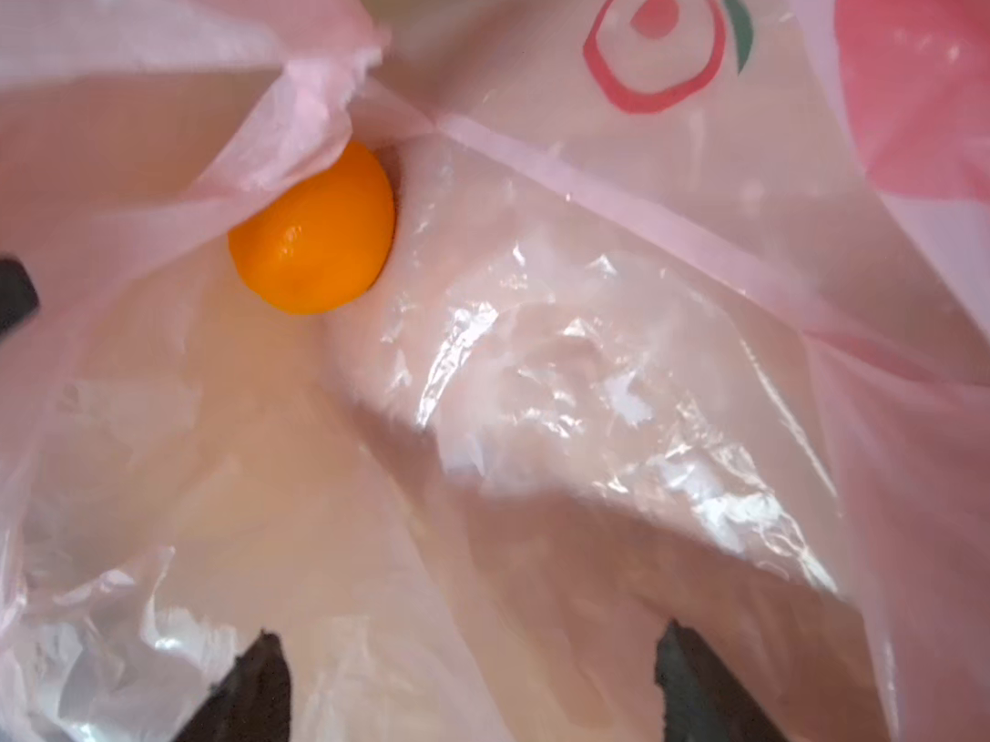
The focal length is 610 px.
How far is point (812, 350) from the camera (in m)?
0.15
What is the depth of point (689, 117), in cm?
17.2
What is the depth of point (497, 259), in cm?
21.4
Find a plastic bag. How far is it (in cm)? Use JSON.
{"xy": [676, 346], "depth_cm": 16.8}
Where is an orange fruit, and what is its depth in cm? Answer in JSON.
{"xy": [311, 251], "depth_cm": 22.3}
